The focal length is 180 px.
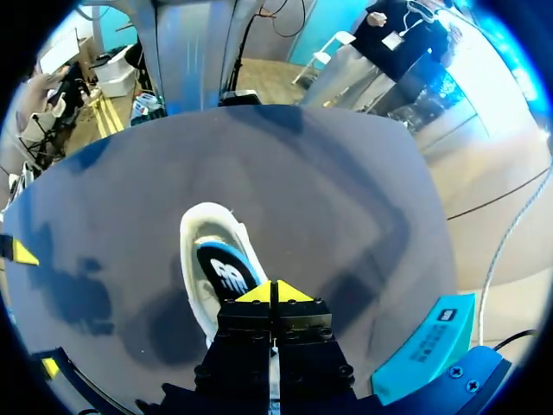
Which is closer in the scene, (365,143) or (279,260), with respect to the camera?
(279,260)

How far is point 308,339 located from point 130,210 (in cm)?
28.9

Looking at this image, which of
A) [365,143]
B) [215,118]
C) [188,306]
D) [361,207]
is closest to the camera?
[188,306]

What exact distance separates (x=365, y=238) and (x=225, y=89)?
80.5 cm

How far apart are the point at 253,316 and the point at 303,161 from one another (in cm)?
30.5

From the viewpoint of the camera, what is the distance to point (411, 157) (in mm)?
495

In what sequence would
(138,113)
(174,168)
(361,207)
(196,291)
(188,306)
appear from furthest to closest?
(138,113) > (361,207) > (174,168) > (188,306) > (196,291)

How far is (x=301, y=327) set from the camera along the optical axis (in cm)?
7.1

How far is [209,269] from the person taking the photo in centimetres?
15.0

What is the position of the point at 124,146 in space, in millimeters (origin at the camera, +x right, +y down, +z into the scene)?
(-281, -122, 239)

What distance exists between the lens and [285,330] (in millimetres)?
69

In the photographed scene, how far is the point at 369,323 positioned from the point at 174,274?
13.77 inches

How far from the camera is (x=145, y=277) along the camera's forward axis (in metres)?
0.20

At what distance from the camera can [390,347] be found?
265 mm

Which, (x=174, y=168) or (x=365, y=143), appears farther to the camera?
(x=365, y=143)

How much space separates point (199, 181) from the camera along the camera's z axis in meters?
0.27

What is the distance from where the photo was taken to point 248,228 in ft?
0.87

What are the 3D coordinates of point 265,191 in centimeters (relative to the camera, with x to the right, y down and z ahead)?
(-1.5, -3.2, 29.2)

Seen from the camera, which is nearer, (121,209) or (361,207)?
(121,209)

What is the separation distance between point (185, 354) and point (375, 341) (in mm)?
349

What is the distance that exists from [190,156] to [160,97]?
1.849ft

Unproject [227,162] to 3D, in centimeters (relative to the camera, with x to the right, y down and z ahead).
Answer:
(-7.9, -8.2, 28.8)

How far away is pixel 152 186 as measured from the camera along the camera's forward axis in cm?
24.0
